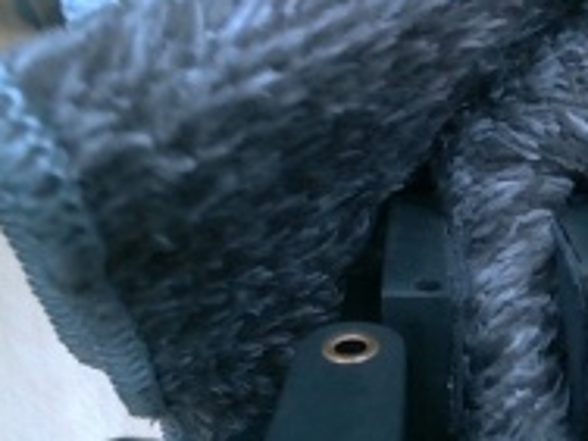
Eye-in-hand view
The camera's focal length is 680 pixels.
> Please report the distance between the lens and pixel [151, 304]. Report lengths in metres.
around 0.08 metres
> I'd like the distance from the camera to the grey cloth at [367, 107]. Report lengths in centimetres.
around 8 centimetres
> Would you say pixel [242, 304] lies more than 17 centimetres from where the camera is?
no
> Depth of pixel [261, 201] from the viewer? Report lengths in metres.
around 0.08 metres
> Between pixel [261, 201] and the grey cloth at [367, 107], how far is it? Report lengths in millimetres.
around 17 millimetres
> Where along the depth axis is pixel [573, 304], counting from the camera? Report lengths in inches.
around 3 inches
